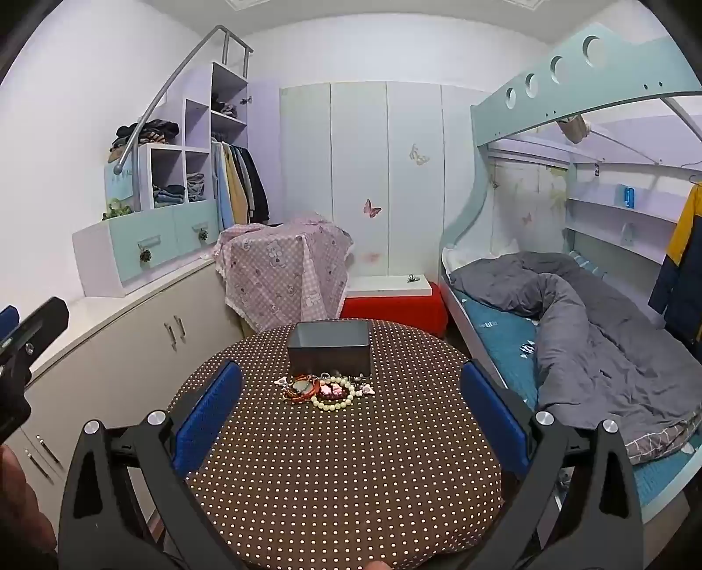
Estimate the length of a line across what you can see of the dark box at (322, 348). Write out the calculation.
Actual size ≈ 14.0 cm
Opposite edges: (287, 348), (370, 348)
Size in pixels = 370 − 287 = 83 px
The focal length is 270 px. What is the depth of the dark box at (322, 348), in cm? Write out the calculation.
Distance from the camera = focal length × actual size / size in pixels = 270 × 14.0 / 83 = 45.5 cm
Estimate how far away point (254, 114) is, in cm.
157.0
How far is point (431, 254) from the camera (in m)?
1.910
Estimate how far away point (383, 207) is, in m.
1.836
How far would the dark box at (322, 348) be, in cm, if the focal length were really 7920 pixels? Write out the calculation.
Distance from the camera = focal length × actual size / size in pixels = 7920 × 14.0 / 83 = 1335.9 cm
